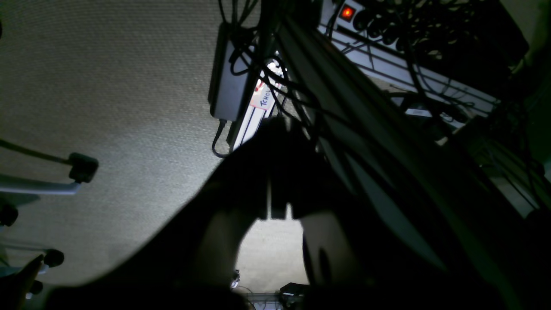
the carpet located at (108, 86) distance from pixel (241, 98) (inches): 13
pixel (267, 249) distance from pixel (75, 204) (inches): 31
pixel (142, 81) distance from pixel (181, 12) (inches): 7
pixel (143, 114) distance from pixel (39, 68) (inches): 9
farther of pixel (75, 204) and pixel (142, 81): pixel (75, 204)
measured depth of the carpet located at (108, 86) (inches): 22
